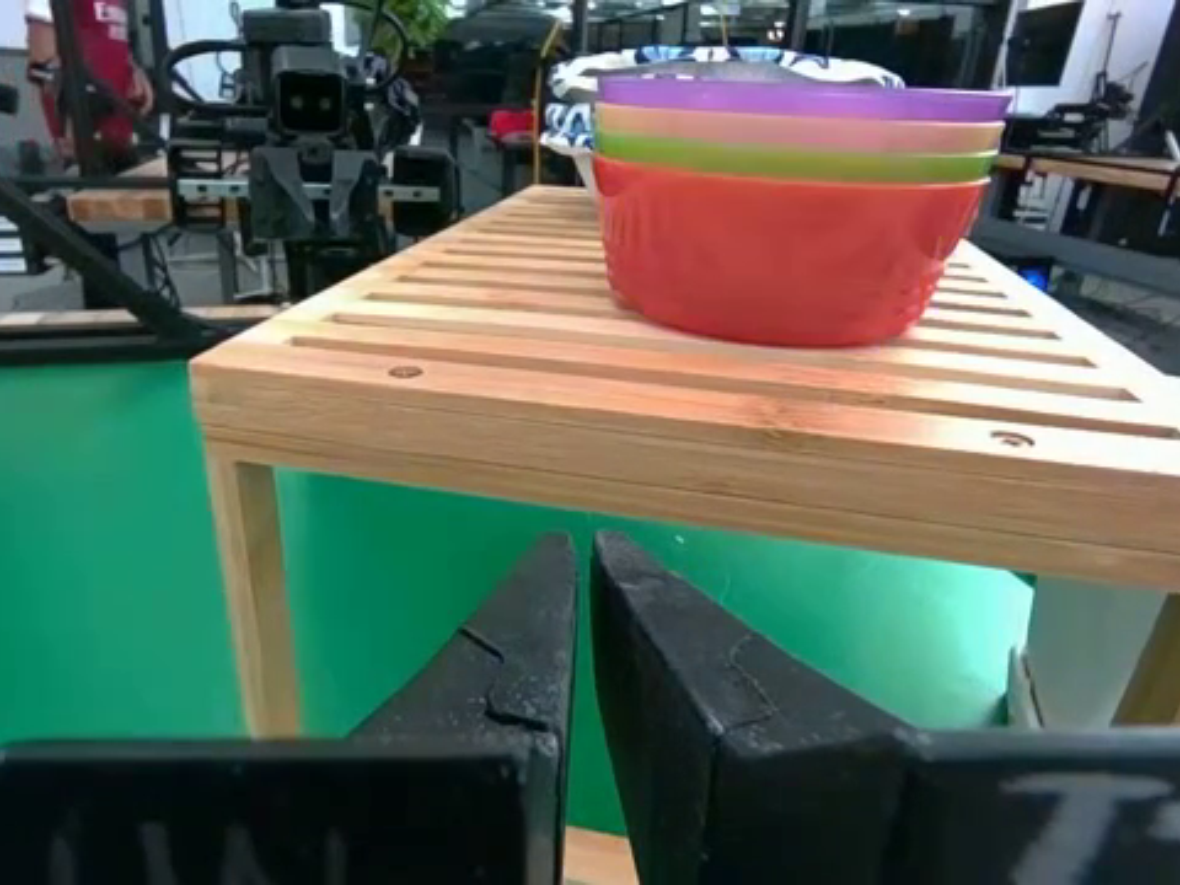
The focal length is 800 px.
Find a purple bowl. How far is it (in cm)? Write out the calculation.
Position in the image: (790, 99)
Endpoints: (598, 91), (1006, 108)
Size in pixels = √((1006 − 598)² + (108 − 91)²) = 408 px
Actual size ≈ 10.0 cm
Distance from the camera = focal length × actual size ÷ size in pixels = 800 × 10.0 ÷ 408 = 19.6 cm
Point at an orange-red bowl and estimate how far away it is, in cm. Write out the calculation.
Position in the image: (753, 259)
Endpoints: (605, 246), (943, 268)
Size in pixels = √((943 − 605)² + (268 − 246)²) = 339 px
Actual size ≈ 9.2 cm
Distance from the camera = focal length × actual size ÷ size in pixels = 800 × 9.2 ÷ 339 = 21.7 cm
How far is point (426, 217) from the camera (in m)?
0.570
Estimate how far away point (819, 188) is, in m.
0.189
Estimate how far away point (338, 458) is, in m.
0.195
